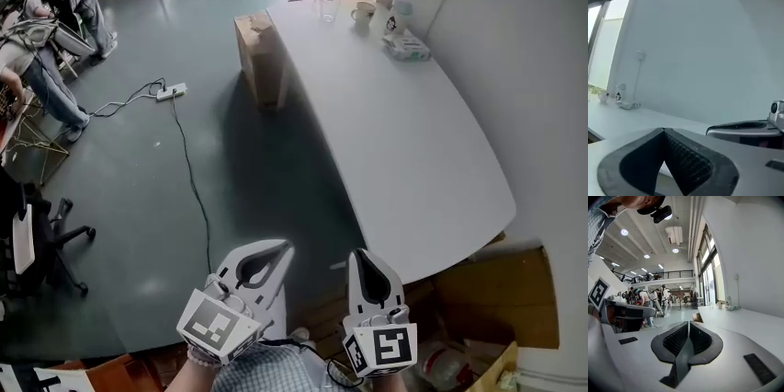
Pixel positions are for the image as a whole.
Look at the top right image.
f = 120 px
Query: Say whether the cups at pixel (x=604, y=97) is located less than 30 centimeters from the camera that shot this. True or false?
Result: False.
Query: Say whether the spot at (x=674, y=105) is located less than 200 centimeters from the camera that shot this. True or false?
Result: True.
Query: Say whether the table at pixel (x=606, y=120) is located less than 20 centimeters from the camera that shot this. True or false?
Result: False.
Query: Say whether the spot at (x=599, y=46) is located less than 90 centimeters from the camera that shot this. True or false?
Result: False.
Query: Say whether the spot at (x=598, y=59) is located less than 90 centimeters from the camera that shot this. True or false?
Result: False.
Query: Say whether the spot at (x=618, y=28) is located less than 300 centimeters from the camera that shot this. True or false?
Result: True.
